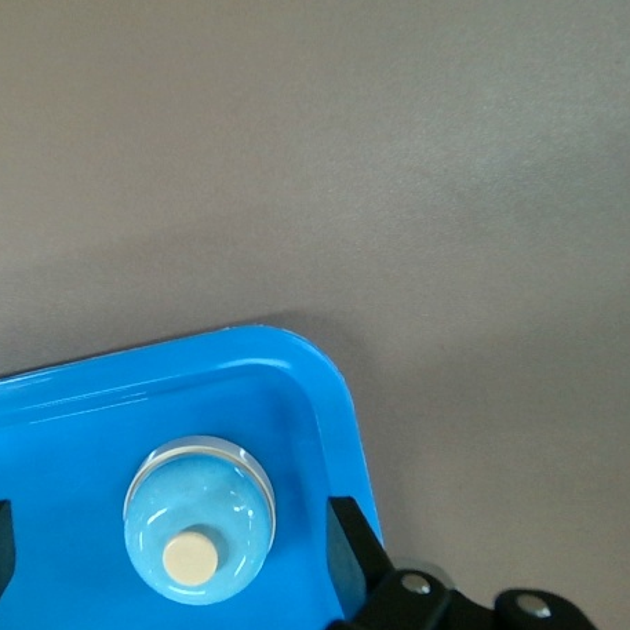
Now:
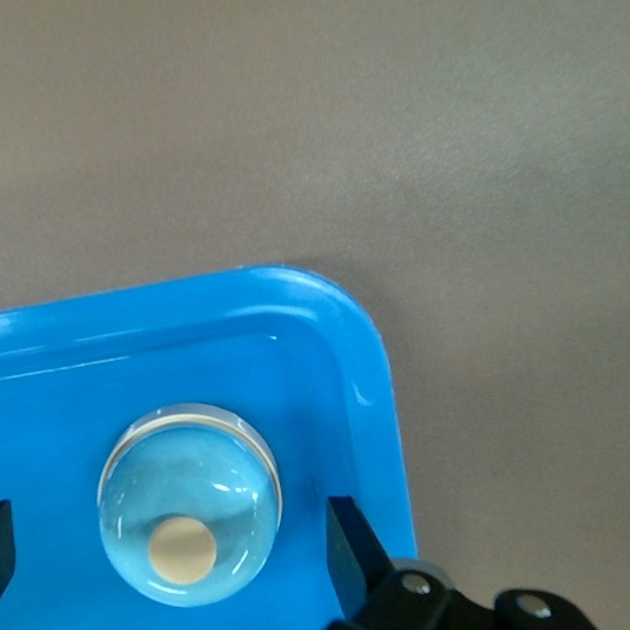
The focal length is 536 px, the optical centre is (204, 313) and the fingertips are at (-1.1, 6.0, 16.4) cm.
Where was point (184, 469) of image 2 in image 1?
[191, 491]
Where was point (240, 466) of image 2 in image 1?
[237, 488]
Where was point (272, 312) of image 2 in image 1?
[255, 363]
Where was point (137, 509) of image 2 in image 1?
[154, 525]
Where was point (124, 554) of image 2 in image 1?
[146, 564]
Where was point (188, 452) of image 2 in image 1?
[194, 478]
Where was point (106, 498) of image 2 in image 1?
[130, 516]
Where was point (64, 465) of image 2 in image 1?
[95, 489]
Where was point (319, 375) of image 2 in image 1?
[299, 410]
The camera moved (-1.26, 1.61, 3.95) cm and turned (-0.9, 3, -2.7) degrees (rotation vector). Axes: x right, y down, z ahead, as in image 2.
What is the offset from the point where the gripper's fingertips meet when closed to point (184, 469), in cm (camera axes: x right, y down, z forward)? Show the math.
Match in image 1: (191, 491)
Lens distortion: small
Without the rotation = (191, 491) rotated by (0.9, -3, 2.7) degrees = (155, 481)
Parallax in x = 155 - 184 = -29 px
Pixels from centre = 155 - 204 = -49 px
Depth = (focal length * move right - pixels from centre * move ahead) / parallax = (536 * (-1.26) - (-49) * 3.95) / (-29) = (-675.36 - (-193.55)) / (-29) = -481.81 / (-29) = 16.6 cm
Right of the camera = (x - centre x) * depth / focal length = (184 - 204) * 16.6 / 536 = -0.6 cm
Down from the camera = (y - centre y) * depth / focal length = (469 - 313) * 16.6 / 536 = 4.8 cm
Offset = (right, down, depth) - fingertips = (-0.6, 4.8, 16.6) - (-1.1, 6.0, 16.4) = (0.5, -1.2, 0.2) cm
Between the fingers? maybe
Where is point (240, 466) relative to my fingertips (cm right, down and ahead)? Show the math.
Match in image 1: (237, 488)
Lens distortion: small
Without the rotation = (237, 488) rotated by (0.9, -3, 2.7) degrees = (201, 479)
Parallax in x = 201 - 240 = -39 px
Pixels from centre = 201 - 204 = -3 px
Depth = (focal length * move right - pixels from centre * move ahead) / parallax = (536 * (-1.26) - (-3) * 3.95) / (-39) = (-675.36 - (-11.85)) / (-39) = -663.51 / (-39) = 17.0 cm
Right of the camera = (x - centre x) * depth / focal length = (240 - 204) * 17.0 / 536 = 1.1 cm
Down from the camera = (y - centre y) * depth / focal length = (466 - 313) * 17.0 / 536 = 4.9 cm
Offset = (right, down, depth) - fingertips = (1.1, 4.9, 17.0) - (-1.1, 6.0, 16.4) = (2.2, -1.1, 0.6) cm
Between the fingers? maybe
